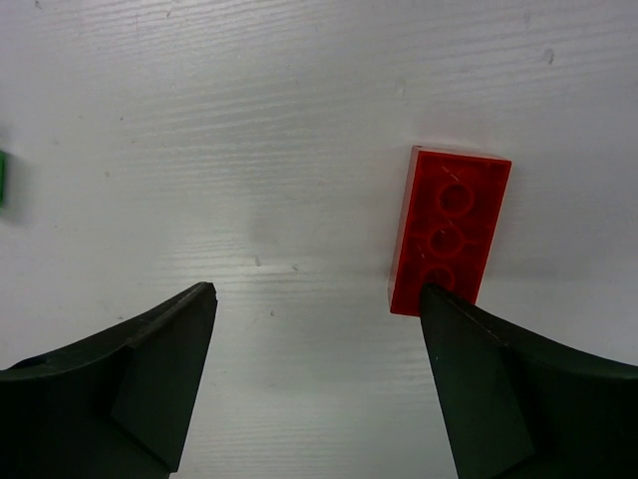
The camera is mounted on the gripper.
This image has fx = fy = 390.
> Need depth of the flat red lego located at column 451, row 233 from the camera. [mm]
I'd say 141 mm.
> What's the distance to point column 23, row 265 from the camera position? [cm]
That's 18.8 cm.
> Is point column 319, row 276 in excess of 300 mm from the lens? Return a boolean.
False
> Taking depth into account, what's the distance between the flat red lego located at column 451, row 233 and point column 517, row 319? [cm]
6.1 cm or so.
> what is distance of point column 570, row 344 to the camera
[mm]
The depth is 171 mm.
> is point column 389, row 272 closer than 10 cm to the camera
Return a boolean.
False
